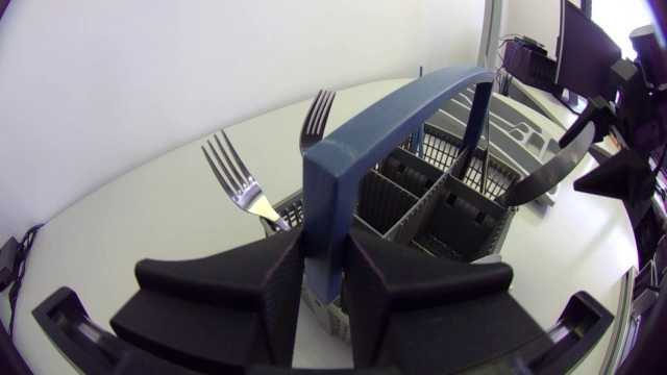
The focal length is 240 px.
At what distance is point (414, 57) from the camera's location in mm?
775

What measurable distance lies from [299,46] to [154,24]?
35.0cm

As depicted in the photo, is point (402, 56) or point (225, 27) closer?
point (225, 27)

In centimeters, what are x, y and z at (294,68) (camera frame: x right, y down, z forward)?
(-7.4, -25.6, 55.4)

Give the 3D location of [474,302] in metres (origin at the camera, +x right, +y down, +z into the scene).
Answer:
(0.035, 0.031, 0.040)

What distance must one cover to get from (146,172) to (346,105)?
49.2cm

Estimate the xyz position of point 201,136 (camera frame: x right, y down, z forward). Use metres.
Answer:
(-0.290, -0.078, 0.505)

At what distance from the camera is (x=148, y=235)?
28.1 cm

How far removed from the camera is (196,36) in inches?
14.88

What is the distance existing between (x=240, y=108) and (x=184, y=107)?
0.446ft

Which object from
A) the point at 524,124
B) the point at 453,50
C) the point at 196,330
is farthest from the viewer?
the point at 453,50

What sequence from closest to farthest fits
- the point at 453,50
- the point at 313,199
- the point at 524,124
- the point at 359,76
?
the point at 313,199 < the point at 524,124 < the point at 359,76 < the point at 453,50

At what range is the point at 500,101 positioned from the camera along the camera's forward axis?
50.3cm

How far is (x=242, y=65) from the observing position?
47.4 cm

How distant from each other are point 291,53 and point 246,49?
116 mm

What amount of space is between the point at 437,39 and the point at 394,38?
0.927 ft

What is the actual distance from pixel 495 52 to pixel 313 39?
66.9 cm

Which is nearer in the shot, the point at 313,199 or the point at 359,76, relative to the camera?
the point at 313,199

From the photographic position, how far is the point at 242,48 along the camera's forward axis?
0.45m

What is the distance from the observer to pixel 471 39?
3.053 feet

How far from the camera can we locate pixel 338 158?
0.214 feet

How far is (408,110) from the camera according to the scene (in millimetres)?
73

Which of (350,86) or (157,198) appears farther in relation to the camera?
(350,86)
